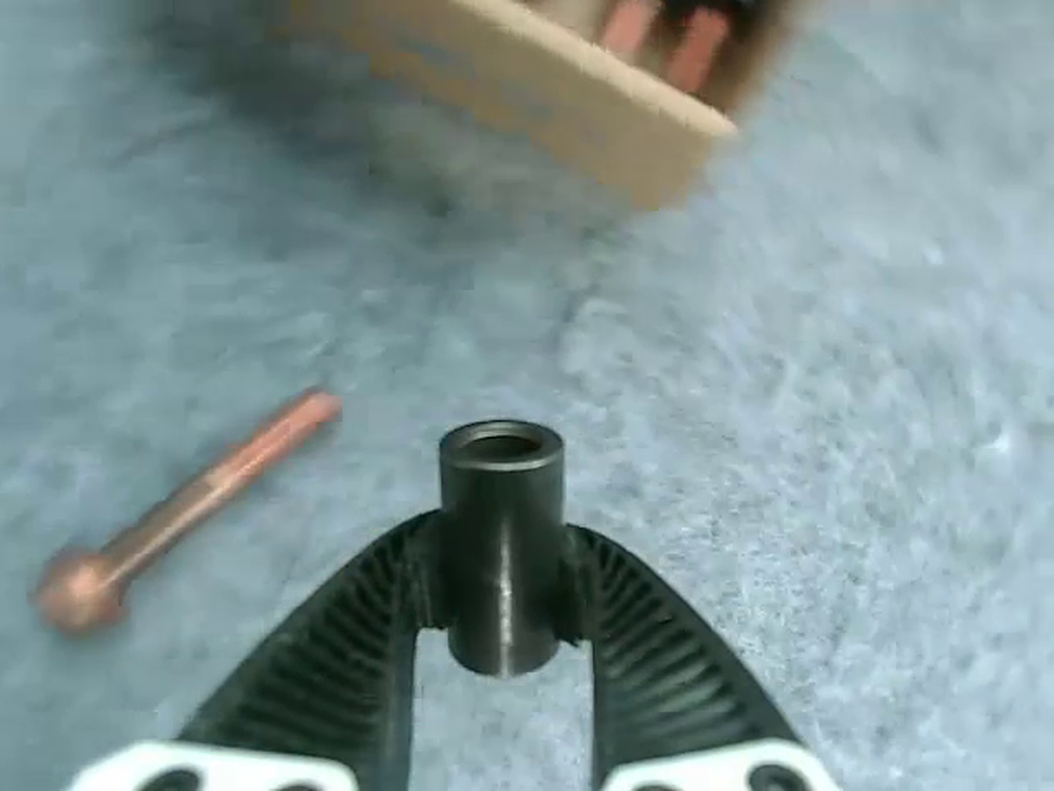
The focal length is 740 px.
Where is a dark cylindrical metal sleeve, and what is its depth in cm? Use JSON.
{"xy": [503, 536], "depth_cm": 10.7}
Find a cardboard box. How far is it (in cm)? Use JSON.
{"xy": [521, 65], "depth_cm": 14.6}
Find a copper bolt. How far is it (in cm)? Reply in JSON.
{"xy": [83, 585], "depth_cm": 16.2}
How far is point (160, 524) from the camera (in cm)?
17.1
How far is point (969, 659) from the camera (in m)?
0.19
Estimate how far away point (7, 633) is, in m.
0.17
